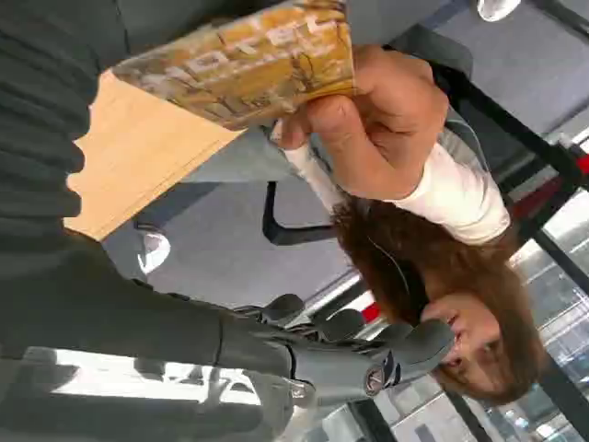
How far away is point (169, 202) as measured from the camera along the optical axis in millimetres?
1813

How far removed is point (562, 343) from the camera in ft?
8.928

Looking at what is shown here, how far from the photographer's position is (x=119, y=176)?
1.825 ft

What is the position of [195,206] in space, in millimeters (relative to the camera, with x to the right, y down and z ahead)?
(-461, -66, 1927)

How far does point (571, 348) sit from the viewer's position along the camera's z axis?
2696 millimetres

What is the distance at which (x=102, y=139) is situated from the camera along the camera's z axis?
1.656ft

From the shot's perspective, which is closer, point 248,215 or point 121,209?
point 121,209

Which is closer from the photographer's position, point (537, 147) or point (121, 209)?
point (121, 209)

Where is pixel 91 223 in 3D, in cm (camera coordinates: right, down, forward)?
(-28.7, 0.4, 59.2)

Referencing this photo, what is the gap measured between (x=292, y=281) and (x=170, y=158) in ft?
8.482

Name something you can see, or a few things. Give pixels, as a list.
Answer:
- yellow printed card (244, 60)

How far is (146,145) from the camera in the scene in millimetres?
541

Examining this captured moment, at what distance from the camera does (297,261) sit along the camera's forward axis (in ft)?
9.480

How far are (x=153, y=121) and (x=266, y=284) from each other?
2451 mm

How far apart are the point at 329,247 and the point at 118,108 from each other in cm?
257.5

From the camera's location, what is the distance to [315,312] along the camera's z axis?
12.077 ft

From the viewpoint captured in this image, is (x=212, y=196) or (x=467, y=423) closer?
(x=212, y=196)

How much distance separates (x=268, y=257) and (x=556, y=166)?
203.5cm
